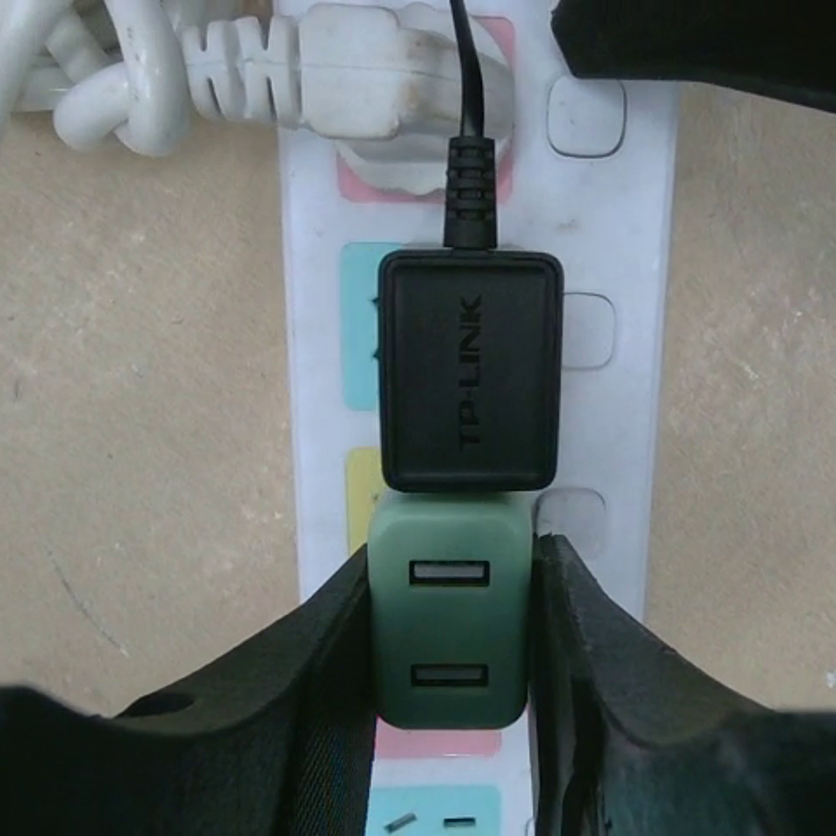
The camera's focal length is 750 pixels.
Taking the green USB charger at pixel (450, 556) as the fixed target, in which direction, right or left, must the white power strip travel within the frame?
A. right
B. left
B

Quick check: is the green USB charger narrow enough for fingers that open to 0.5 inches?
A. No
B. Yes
A

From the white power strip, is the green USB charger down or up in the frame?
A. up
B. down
B

